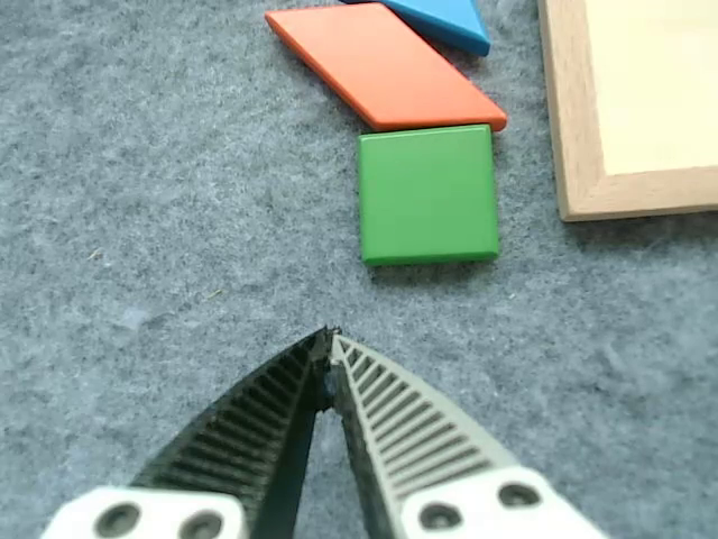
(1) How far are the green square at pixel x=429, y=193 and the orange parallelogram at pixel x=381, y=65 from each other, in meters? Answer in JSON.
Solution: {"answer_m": 0.038}
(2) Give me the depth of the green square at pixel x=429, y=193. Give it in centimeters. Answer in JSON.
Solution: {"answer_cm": 13.0}
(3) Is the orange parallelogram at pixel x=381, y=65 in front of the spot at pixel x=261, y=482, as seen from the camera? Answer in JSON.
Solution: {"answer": false}
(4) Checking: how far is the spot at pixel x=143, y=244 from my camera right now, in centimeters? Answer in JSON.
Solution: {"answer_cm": 15.2}
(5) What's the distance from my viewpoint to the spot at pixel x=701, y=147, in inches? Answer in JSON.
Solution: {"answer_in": 4.8}
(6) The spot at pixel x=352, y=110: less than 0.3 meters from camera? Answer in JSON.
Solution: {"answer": true}
